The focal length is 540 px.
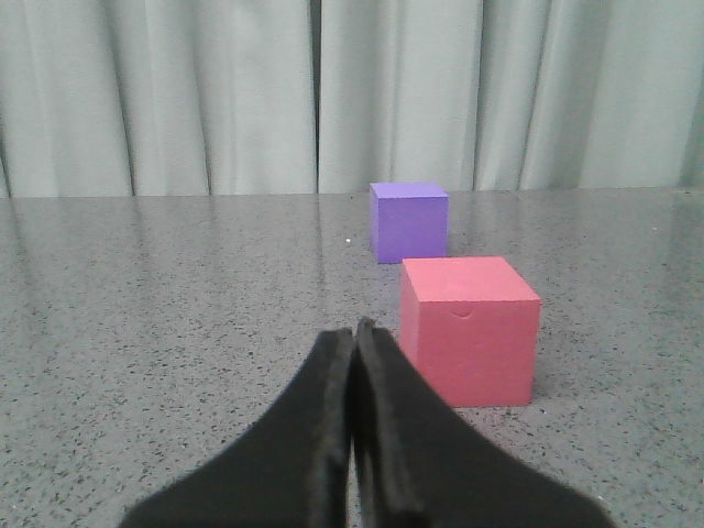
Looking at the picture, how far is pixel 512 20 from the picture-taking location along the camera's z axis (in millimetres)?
661

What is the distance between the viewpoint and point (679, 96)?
0.71 metres

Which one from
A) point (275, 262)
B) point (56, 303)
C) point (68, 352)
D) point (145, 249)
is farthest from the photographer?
point (145, 249)

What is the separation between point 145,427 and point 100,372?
6.8cm

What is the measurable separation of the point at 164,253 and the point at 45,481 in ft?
0.96

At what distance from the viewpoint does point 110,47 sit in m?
0.66

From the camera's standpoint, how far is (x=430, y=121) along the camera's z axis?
692 millimetres

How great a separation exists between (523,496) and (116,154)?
0.72 m

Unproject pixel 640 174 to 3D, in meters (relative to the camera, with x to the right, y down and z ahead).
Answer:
(0.396, -0.090, 0.748)

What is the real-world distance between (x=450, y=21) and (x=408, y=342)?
18.97 inches

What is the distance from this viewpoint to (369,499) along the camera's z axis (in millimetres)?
88

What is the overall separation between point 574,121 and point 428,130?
19.8 centimetres

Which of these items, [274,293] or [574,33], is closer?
[274,293]

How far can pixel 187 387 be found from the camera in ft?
0.98

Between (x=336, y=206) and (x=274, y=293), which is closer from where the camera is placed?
(x=274, y=293)

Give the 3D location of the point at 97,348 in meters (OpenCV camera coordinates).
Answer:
(-0.161, 0.068, 0.342)

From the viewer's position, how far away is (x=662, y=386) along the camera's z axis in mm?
294

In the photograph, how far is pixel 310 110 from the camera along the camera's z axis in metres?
0.69

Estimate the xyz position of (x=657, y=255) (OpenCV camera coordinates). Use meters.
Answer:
(0.272, 0.014, 0.487)

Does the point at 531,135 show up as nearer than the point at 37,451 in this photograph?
No

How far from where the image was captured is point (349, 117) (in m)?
0.69

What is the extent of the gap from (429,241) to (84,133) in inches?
18.60

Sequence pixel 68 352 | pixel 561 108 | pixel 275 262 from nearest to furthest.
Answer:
pixel 68 352 → pixel 275 262 → pixel 561 108
